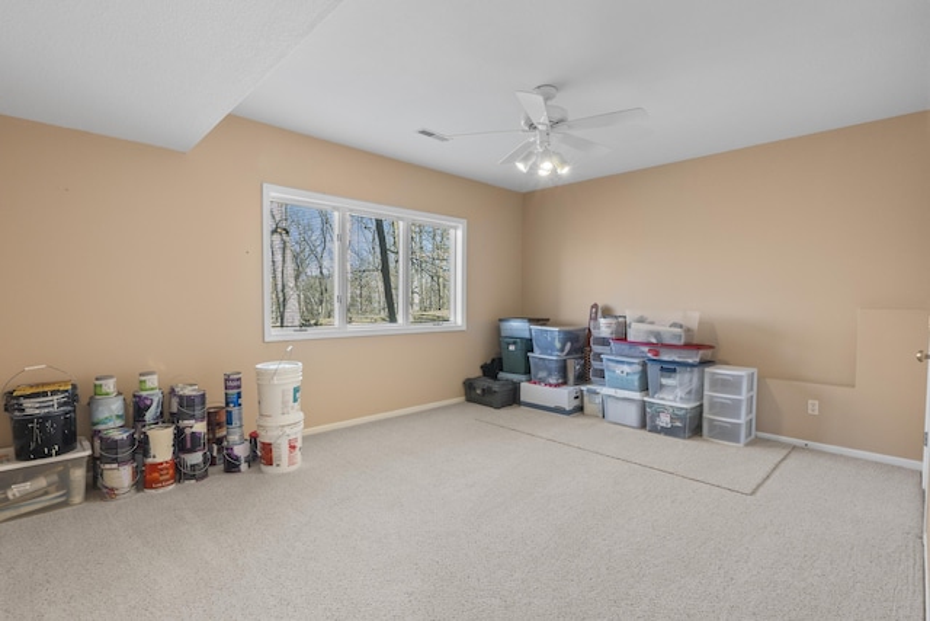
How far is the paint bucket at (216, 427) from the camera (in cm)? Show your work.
Edges: (216, 405), (217, 444)
True size ≈ 28.4 cm
Size in pixels = √((217 − 216)² + (444 − 405)²) = 39 px
Focal length ≈ 440 px
Depth = focal length × true size ÷ size in pixels = 440 × 28.4 ÷ 39 = 320.4 cm
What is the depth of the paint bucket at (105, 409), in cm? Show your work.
Edges: (88, 411), (125, 411)
True size ≈ 23.6 cm
Size in pixels = 125 − 88 = 37 px
Depth = focal length × true size ÷ size in pixels = 440 × 23.6 ÷ 37 = 280.6 cm
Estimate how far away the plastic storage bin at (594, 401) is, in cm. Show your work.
Edges: (593, 385), (593, 417)
True size ≈ 34.4 cm
Size in pixels = 417 − 385 = 32 px
Depth = focal length × true size ÷ size in pixels = 440 × 34.4 ÷ 32 = 473.0 cm
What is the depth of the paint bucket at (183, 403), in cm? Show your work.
Edges: (185, 384), (185, 421)
True size ≈ 26.1 cm
Size in pixels = 421 − 384 = 37 px
Depth = focal length × true size ÷ size in pixels = 440 × 26.1 ÷ 37 = 310.4 cm
